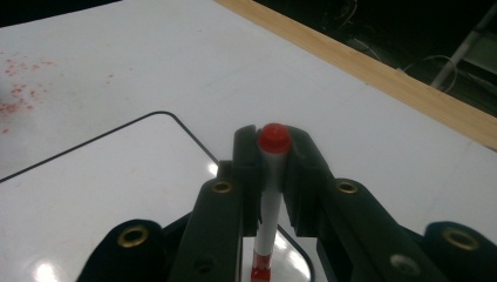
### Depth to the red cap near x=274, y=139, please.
It's 88 mm away.

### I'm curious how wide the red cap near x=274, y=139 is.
Something like 11 mm.

